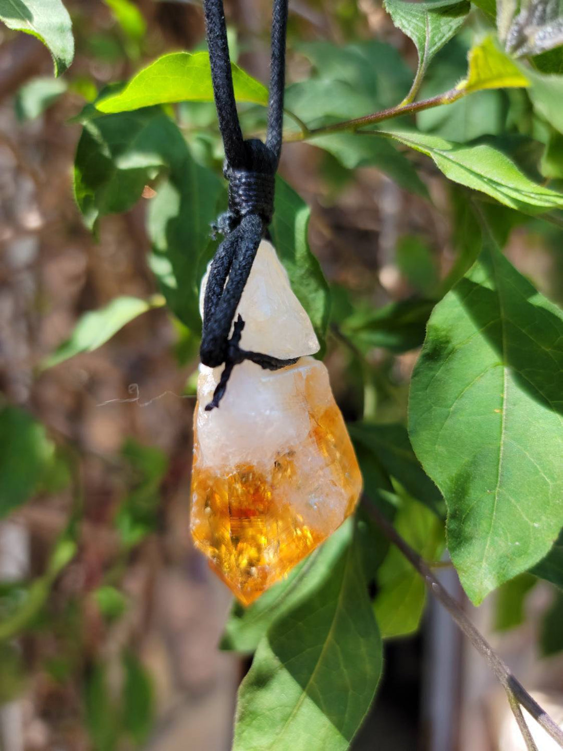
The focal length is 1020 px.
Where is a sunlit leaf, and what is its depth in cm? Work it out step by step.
Pixel: (180, 83)
Opposite edges: (96, 103), (261, 83)
Apparent size = √((261 - 96)² + (103 - 83)²) = 166 px
Physical size ≈ 2.1 cm
Depth = focal length × physical size / apparent size = 1020 × 2.1 / 166 = 12.9 cm
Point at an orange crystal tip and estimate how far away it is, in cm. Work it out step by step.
Pixel: (276, 496)
Opposite edges: (220, 574), (339, 412)
Apparent size = √((339 - 220)² + (574 - 412)²) = 201 px
Physical size ≈ 2.5 cm
Depth = focal length × physical size / apparent size = 1020 × 2.5 / 201 = 12.7 cm
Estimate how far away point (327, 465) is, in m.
0.127
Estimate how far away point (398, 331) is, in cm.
19.2
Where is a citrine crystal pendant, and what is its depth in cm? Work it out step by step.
Pixel: (269, 445)
Opposite edges: (252, 602), (272, 247)
Apparent size = √((272 - 252)² + (602 - 247)²) = 356 px
Physical size ≈ 4.3 cm
Depth = focal length × physical size / apparent size = 1020 × 4.3 / 356 = 12.3 cm
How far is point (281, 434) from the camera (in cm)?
12.3
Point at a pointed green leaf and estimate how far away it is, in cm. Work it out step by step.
Pixel: (173, 202)
Opposite edges: (108, 116), (200, 326)
Apparent size = √((200 - 108)² + (326 - 116)²) = 229 px
Physical size ≈ 3.6 cm
Depth = focal length × physical size / apparent size = 1020 × 3.6 / 229 = 16.0 cm
